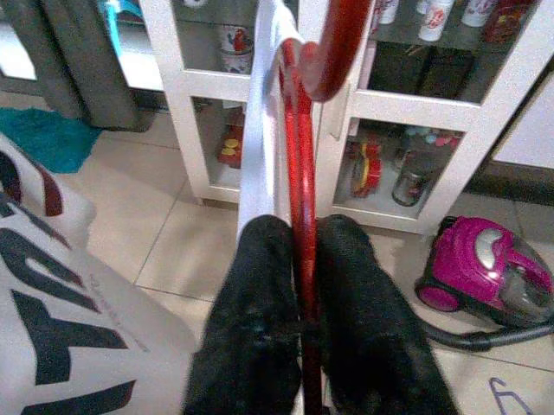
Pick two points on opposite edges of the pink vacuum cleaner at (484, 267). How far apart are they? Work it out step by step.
True span ≈ 31.0 cm
Endpoints: (484, 220), (484, 349)
Apparent span = 349 - 220 = 129 px
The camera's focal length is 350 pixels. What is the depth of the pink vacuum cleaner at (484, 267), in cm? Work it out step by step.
Distance from the camera = focal length * true span / apparent span = 350 * 31.0 / 129 = 84.1 cm
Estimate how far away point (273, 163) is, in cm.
14.6
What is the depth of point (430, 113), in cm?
68.0
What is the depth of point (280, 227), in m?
0.082
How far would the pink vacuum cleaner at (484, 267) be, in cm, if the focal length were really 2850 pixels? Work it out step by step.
Distance from the camera = focal length * true span / apparent span = 2850 * 31.0 / 129 = 684.9 cm
